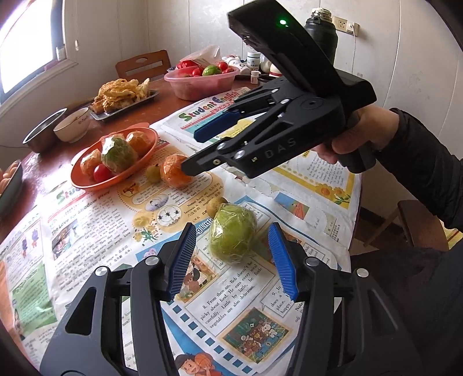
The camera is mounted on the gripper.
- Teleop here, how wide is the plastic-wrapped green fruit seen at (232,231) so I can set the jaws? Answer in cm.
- I'd say 3.4 cm.
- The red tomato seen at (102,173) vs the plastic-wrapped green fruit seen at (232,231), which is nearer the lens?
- The plastic-wrapped green fruit is nearer.
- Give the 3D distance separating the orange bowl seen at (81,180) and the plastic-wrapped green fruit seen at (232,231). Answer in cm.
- Somewhere around 23.4 cm.
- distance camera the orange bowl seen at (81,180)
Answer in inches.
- 7.6 in.
